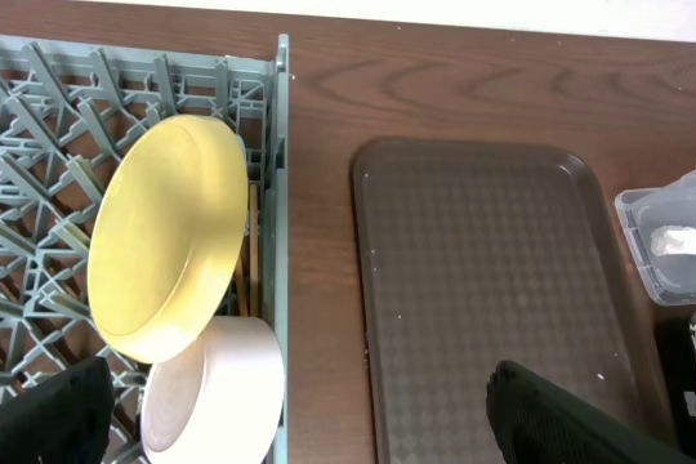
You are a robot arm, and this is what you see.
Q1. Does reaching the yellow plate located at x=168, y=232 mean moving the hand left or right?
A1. left

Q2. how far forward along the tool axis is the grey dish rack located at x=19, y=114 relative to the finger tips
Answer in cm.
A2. 27.6

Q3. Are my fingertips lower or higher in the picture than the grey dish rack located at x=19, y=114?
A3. lower

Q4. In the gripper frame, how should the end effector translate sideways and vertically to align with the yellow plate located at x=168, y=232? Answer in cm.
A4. left 8.5, down 4.5

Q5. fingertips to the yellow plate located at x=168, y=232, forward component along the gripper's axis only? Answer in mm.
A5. 169

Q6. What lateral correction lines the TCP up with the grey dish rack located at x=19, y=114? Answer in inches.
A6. left 9.1

